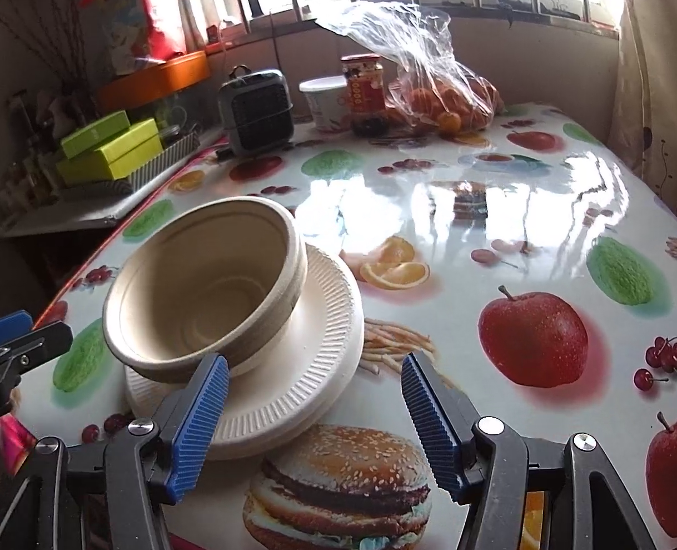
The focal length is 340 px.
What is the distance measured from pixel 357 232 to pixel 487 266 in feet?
0.403

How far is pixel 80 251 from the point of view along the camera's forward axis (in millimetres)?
822

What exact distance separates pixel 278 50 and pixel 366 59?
380 mm

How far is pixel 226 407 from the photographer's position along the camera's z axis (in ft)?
0.606

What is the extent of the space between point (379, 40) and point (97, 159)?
1.854 ft

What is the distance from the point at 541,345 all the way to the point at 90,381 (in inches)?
13.49

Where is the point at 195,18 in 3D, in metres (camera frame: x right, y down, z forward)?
(-0.362, -0.682, 0.659)

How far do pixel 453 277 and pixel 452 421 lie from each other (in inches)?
7.37

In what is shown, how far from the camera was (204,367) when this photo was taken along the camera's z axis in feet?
0.340

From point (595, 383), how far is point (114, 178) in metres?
0.737

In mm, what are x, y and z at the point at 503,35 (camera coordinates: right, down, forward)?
(370, -512, 545)

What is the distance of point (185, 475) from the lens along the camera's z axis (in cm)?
6.8

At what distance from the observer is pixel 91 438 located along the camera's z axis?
179 millimetres

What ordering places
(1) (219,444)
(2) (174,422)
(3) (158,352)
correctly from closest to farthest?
(2) (174,422), (1) (219,444), (3) (158,352)

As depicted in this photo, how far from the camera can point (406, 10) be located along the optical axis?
46.2cm

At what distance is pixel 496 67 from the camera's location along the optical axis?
0.594 metres

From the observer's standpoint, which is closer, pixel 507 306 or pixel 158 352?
pixel 158 352

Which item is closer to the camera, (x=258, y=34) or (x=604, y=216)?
(x=604, y=216)

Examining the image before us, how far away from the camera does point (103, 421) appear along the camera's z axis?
0.625ft

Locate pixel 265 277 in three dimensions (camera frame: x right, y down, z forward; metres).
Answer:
(-0.047, 0.002, 0.219)

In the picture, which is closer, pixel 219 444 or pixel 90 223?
pixel 219 444

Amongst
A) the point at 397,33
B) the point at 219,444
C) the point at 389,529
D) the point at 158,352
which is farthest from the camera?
the point at 397,33

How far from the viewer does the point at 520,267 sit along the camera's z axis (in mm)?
251
